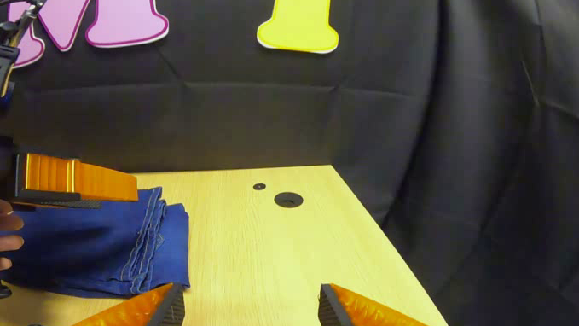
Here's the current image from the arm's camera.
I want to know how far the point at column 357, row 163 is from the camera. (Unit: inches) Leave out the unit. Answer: 25.8
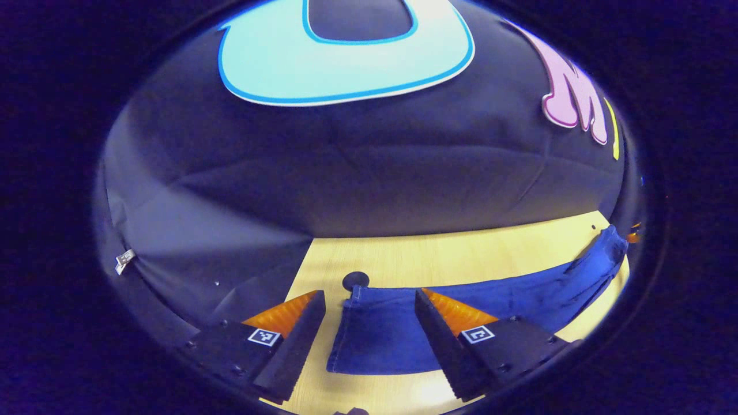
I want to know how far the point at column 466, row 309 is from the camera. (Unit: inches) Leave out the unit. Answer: 3.9
